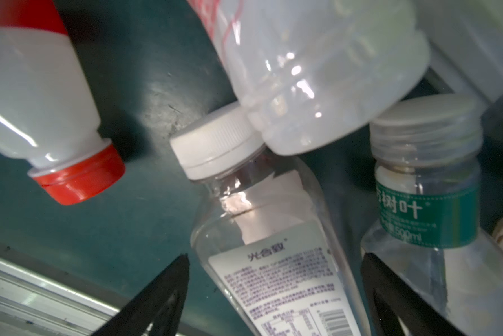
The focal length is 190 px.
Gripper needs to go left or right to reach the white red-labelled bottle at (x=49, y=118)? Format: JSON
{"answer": "left"}
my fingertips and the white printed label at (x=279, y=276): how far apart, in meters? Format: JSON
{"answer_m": 0.007}
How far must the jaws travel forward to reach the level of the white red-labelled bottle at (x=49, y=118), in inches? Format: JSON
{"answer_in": 0.4}
